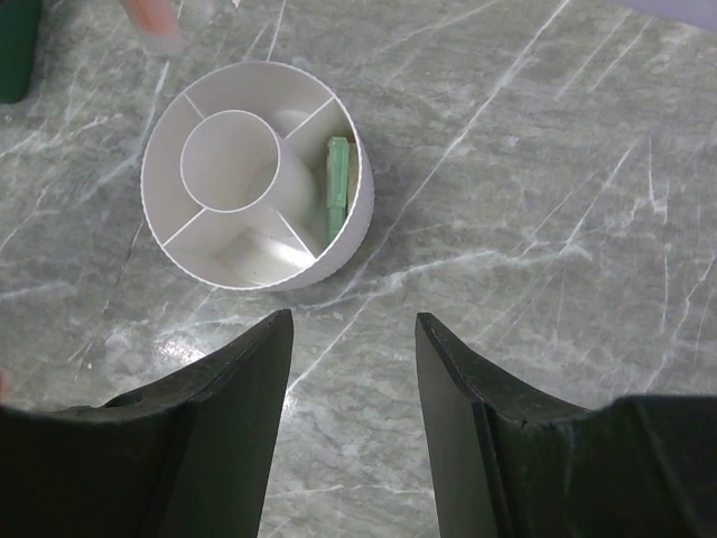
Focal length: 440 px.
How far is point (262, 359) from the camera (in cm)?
11.1
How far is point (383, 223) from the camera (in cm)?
36.1
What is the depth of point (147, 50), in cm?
40.8
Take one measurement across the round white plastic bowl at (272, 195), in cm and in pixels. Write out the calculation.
True span ≈ 16.4 cm
Edges: (257, 62), (257, 289)
Apparent span = 289 − 62 = 227 px
